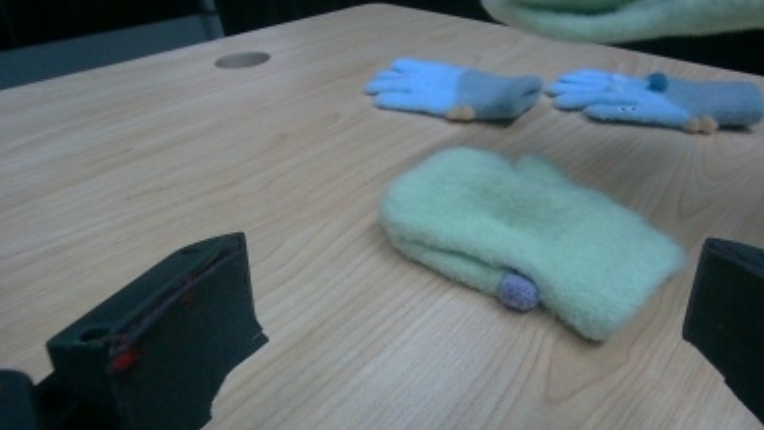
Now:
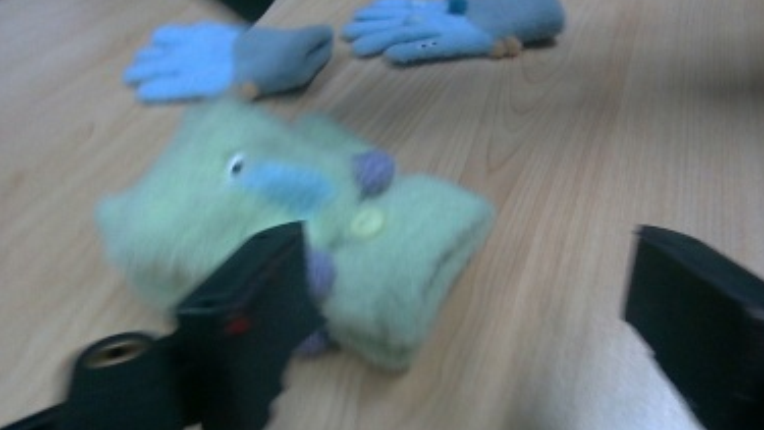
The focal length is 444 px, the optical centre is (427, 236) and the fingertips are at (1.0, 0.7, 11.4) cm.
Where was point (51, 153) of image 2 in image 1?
[307, 126]
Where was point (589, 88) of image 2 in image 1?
out of view
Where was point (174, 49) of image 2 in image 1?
[408, 75]
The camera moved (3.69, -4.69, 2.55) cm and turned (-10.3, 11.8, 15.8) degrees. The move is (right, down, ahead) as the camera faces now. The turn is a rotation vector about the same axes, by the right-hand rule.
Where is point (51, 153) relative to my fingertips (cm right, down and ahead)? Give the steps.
Match in image 1: (307, 126)
Lens distortion: small
Without the rotation = (307, 126) rotated by (10.3, -11.8, -15.8) degrees = (149, 80)
Disparity in x = 149 - 51 = 98 px
Pixels from centre = 149 - 427 = -278 px
Depth = (focal length * move right - pixels from centre * move ahead) / disparity = (444 * 3.69 - (-278) * 2.55) / 98 = (1638.36 - (-708.9)) / 98 = 2347.26 / 98 = 24.0 cm
Right of the camera: about -20.6 cm
Down from the camera: about -4.5 cm
From the fingertips = (right, down, depth) - fingertips = (-20.6, -4.5, 24.0) - (1.0, 0.7, 11.4) = (-21.6, -5.2, 12.6) cm
Between the fingers? no
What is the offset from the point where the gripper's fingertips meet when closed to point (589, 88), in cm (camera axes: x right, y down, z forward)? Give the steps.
Match in image 1: out of view, so can't triangulate
Estimated depth: about 23.6 cm
Right of the camera = (x - centre x) * depth / focal length = (589 - 427) * 23.6 / 444 = 8.6 cm
Down from the camera = (y - centre y) * depth / focal length = (88 - 236) * 23.6 / 444 = -7.9 cm
From the fingertips = (right, down, depth) - fingertips = (8.6, -7.9, 23.6) - (1.0, 0.7, 11.4) = (7.6, -8.6, 12.2) cm
Between the fingers? no
